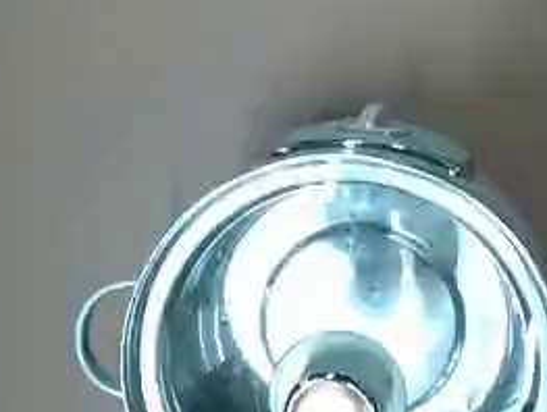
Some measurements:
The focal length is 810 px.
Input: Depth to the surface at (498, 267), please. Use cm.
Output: 42.2
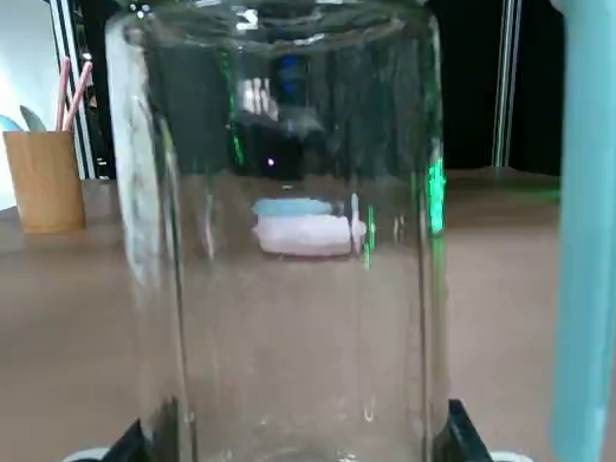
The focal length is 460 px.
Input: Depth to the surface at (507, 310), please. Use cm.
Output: 32.0
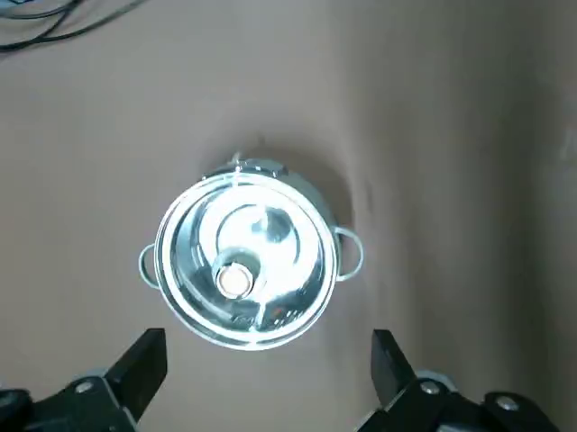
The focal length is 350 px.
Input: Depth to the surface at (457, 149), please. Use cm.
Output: 53.0
